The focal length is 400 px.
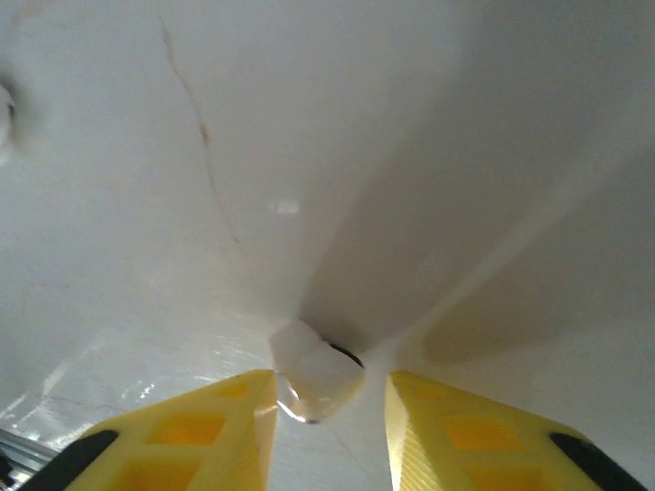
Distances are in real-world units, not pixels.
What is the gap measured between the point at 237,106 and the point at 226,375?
0.082 metres

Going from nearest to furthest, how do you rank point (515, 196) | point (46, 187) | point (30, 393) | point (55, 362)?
point (515, 196)
point (46, 187)
point (55, 362)
point (30, 393)

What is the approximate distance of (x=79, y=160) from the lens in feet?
0.301

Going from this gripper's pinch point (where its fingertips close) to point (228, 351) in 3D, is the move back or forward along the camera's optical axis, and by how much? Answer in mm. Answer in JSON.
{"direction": "forward", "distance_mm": 18}

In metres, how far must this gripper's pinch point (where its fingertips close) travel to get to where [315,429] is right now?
0.031

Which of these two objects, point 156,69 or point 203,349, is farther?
point 203,349

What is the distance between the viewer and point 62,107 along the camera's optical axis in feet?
0.278

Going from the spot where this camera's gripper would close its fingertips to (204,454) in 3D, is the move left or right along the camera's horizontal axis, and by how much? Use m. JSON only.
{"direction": "left", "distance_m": 0.019}

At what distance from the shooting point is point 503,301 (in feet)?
0.232

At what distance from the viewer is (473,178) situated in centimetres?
6.1

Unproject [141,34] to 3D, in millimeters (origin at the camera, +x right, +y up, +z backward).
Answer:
(-32, 36, -68)

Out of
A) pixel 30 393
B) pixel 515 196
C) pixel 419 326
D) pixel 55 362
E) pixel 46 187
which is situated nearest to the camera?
pixel 515 196

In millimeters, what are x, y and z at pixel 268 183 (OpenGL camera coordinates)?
(-11, 12, -76)

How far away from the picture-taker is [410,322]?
8.1cm

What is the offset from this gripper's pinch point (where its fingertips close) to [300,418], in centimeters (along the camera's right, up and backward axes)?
(-0.7, -0.5, 0.4)

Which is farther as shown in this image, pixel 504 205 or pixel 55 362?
pixel 55 362

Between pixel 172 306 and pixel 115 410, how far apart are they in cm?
9.4

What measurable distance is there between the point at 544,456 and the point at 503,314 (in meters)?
0.023

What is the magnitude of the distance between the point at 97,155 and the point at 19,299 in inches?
3.61

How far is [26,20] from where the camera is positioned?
2.99 inches

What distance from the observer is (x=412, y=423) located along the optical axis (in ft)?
0.220

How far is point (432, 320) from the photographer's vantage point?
0.079 m

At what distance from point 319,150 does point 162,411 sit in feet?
0.173

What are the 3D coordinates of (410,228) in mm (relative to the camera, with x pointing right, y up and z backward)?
(15, 3, -70)

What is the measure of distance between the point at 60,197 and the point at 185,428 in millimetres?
69

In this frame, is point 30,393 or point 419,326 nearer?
point 419,326

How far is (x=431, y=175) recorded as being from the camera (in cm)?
6.3
